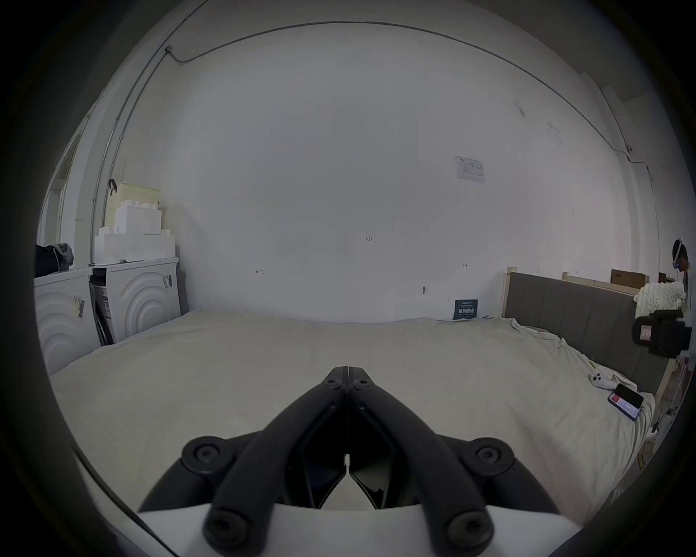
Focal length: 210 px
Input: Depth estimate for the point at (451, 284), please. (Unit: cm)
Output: Seen from the camera, the point at (451, 284) lies at a depth of 117.4 centimetres.
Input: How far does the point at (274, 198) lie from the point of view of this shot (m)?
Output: In this image, the depth of the point at (274, 198) is roughly 1.114 metres.
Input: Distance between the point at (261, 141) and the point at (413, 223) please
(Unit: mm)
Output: The Euclidean distance from the point at (261, 141) to the point at (413, 223) measures 1103 millimetres.
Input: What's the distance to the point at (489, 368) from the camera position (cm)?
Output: From the viewpoint of this photo, the point at (489, 368) is 56.2 centimetres away.
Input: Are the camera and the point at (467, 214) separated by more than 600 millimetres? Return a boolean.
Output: True
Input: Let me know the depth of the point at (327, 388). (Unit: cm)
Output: Looking through the camera, the point at (327, 388) is about 8.7 centimetres away.
